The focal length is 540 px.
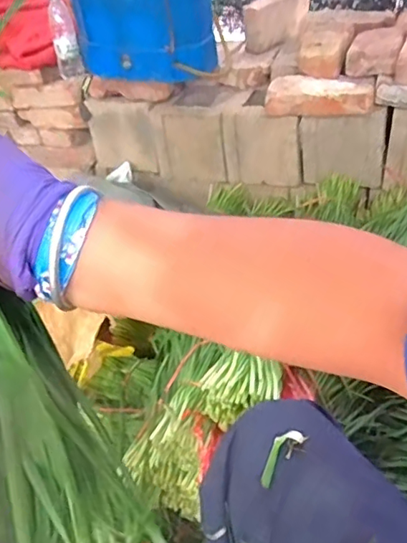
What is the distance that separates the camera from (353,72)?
1.224 meters

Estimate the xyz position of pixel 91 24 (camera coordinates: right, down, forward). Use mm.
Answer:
(-292, -643, 1434)

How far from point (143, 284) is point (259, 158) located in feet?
3.789

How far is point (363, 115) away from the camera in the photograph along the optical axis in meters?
1.210

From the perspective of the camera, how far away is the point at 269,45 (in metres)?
1.532

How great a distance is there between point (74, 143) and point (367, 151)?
857mm

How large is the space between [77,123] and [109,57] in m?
0.212

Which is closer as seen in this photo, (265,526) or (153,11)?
(265,526)

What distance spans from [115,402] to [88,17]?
994mm

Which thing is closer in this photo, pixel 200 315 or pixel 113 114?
pixel 200 315

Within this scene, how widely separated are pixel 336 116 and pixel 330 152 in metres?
0.095

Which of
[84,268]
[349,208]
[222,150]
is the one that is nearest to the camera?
[84,268]

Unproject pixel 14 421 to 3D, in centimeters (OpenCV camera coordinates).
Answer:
(-10.0, 7.9, 28.8)

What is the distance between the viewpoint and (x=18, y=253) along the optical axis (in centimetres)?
26.2

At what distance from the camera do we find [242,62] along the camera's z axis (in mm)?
1470

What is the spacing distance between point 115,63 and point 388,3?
770 millimetres

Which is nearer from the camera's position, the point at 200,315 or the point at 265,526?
the point at 200,315

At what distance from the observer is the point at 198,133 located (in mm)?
1398

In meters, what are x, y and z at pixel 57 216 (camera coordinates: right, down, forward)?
(-0.070, -0.026, 0.261)

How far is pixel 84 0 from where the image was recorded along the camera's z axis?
1.404 metres

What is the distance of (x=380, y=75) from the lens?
1.200 m

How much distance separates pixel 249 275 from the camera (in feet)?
0.894

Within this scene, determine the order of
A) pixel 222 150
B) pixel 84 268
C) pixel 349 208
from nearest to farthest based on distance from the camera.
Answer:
1. pixel 84 268
2. pixel 349 208
3. pixel 222 150
